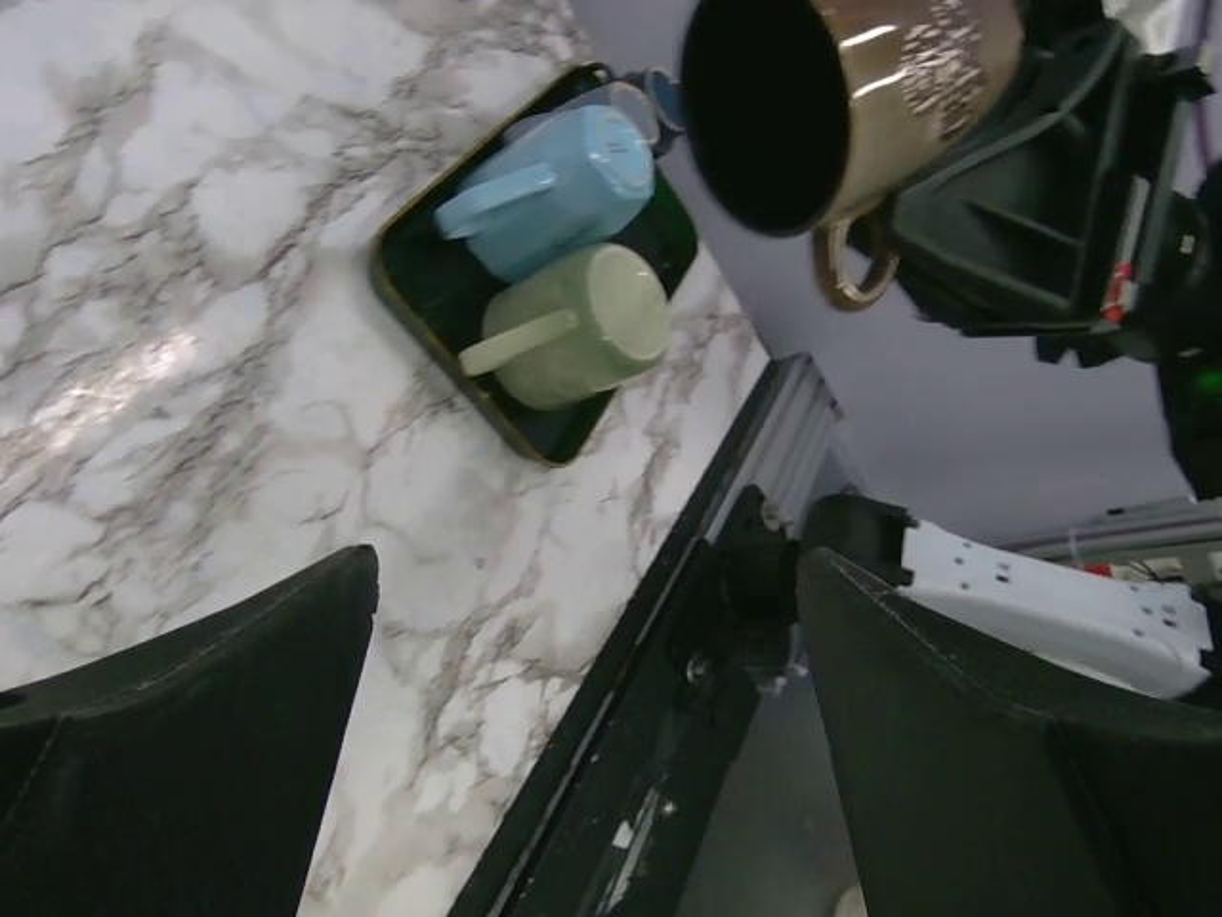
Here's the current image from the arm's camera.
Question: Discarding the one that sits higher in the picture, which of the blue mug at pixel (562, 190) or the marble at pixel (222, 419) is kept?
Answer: The marble

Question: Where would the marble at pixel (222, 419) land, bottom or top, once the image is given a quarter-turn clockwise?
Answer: Top

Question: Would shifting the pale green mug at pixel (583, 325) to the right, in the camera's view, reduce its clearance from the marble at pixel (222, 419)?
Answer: No

